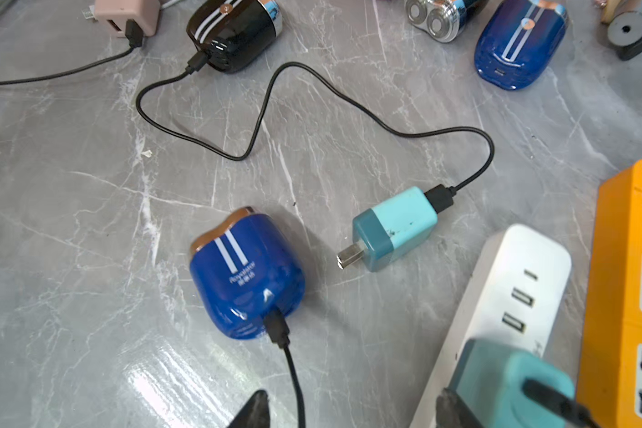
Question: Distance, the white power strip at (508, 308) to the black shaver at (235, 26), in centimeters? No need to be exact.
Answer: roughly 27 centimeters

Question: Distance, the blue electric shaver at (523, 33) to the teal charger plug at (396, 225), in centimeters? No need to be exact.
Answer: roughly 18 centimeters

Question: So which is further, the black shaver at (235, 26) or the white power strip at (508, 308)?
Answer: the black shaver

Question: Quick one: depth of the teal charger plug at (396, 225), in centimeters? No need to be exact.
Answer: roughly 17 centimeters

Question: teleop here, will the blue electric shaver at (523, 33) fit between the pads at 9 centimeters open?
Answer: yes

